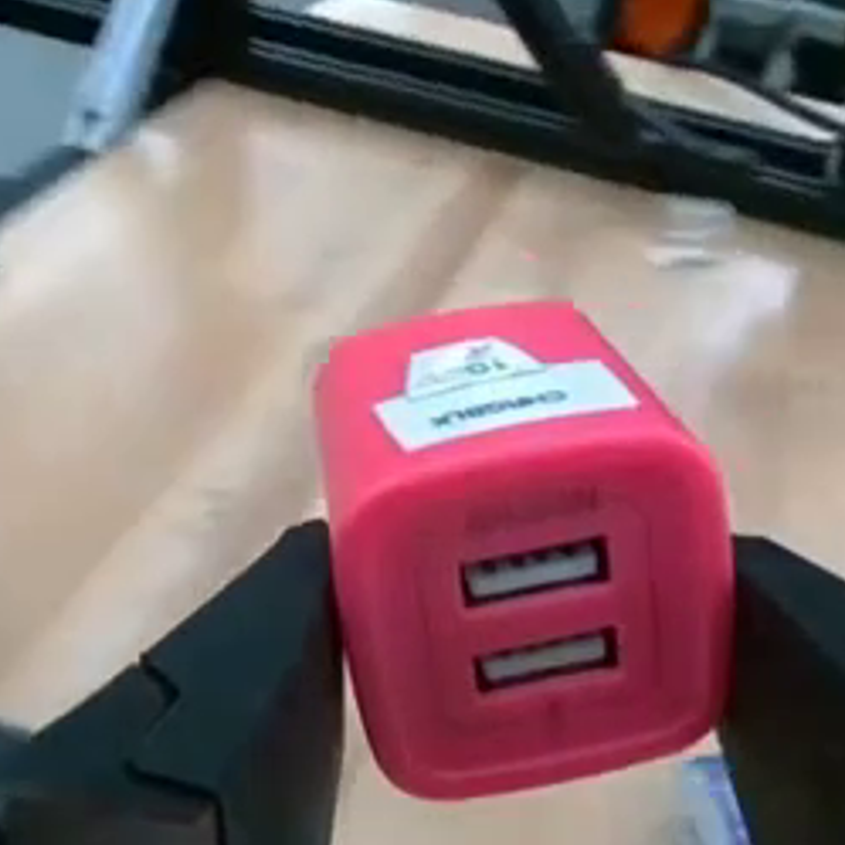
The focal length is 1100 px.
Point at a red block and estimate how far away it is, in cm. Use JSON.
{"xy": [520, 544], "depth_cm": 9.5}
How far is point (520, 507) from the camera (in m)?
0.095
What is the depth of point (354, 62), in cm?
59.7
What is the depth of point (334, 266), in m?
0.456
